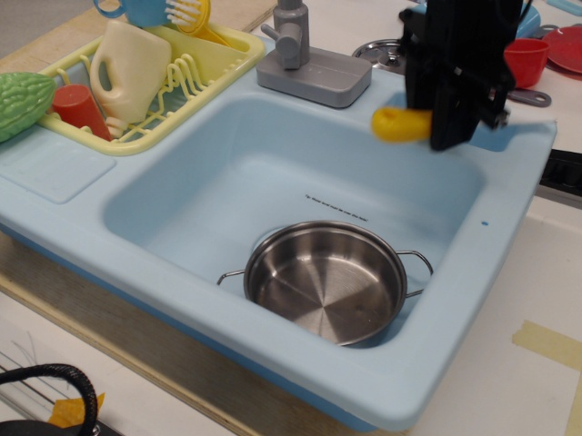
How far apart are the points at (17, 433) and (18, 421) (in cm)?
0.6
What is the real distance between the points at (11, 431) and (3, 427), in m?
0.005
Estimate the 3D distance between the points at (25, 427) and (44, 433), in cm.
1.0
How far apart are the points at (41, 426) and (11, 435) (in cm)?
1.4
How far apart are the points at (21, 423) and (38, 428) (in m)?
0.009
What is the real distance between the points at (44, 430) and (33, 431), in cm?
0.5
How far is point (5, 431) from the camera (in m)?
0.26
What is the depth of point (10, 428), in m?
0.27
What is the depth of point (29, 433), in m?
0.26
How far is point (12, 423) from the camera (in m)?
0.27
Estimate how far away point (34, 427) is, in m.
0.27
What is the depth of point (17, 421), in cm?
26.7
